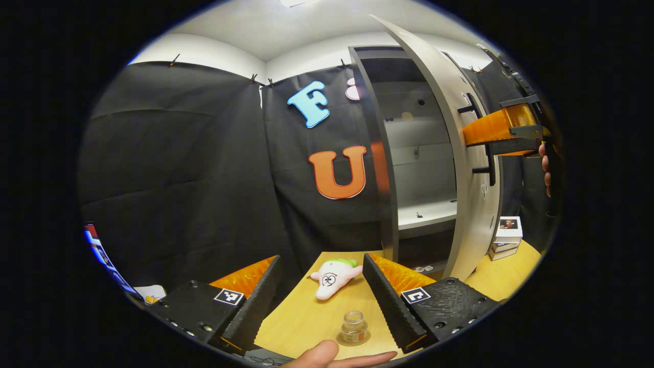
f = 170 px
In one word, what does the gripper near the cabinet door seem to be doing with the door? Opening
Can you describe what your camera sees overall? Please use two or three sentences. I see a room lined with black cloth, with large colourful letters on it and a tall cabinet whose door is standing open. A light wood-coloured surface in front of me holds a pink plush toy and a small clear glass object. My gripper jaws are at the bottom of the view, and another orange gripper is by the cabinet door.
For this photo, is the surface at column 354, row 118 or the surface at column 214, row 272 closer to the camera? surface at column 214, row 272
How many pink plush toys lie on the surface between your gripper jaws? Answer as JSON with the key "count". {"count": 1}
